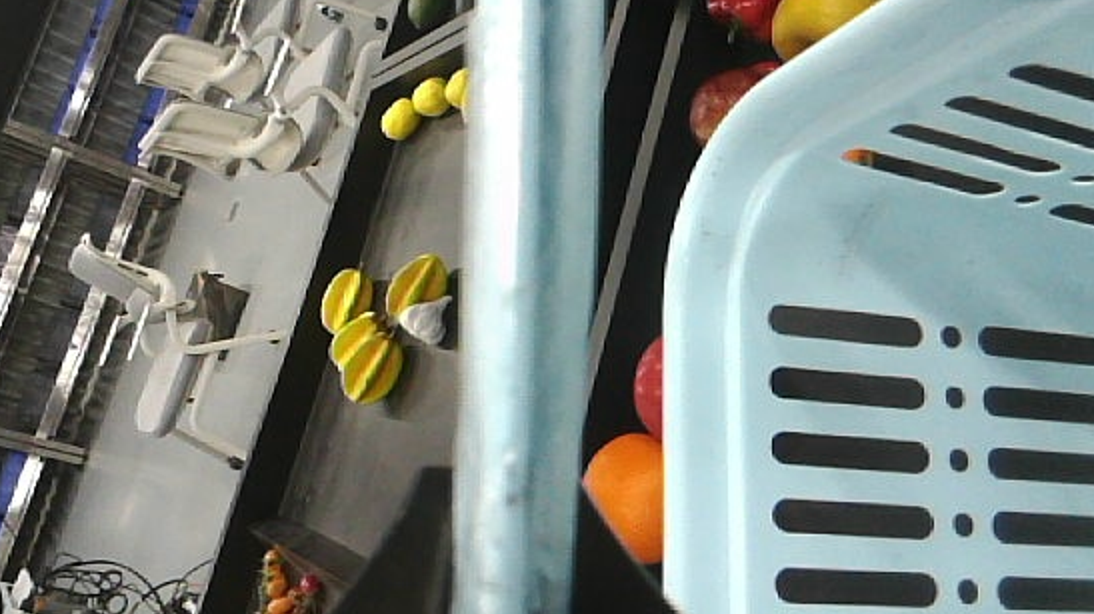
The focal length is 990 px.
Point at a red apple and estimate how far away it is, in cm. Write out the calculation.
Position in the image: (649, 375)
Endpoints: (648, 349), (648, 429)
Apparent span = 429 − 349 = 80 px
Actual span ≈ 6.1 cm
Distance from the camera = focal length × actual span ÷ apparent span = 990 × 6.1 ÷ 80 = 75.5 cm
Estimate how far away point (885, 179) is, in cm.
25.0
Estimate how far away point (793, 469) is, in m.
0.250
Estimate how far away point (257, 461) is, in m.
1.458
